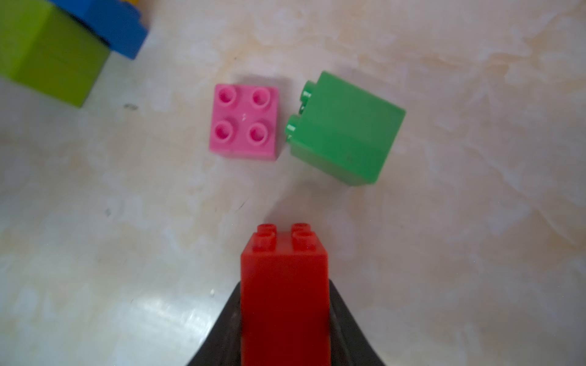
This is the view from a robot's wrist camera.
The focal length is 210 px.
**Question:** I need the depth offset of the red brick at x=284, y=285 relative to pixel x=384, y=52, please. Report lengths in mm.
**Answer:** about -47 millimeters

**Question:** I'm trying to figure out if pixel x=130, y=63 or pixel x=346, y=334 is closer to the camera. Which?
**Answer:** pixel x=346, y=334

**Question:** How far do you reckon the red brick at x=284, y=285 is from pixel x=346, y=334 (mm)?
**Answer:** about 24 millimeters

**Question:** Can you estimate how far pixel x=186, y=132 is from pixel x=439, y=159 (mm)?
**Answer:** about 144 millimeters

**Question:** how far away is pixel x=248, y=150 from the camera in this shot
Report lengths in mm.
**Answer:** about 98 millimeters

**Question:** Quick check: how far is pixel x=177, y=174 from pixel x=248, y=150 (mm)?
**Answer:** about 49 millimeters

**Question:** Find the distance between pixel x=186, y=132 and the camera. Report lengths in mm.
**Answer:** about 119 millimeters

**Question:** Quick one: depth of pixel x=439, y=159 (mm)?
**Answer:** about 114 millimeters

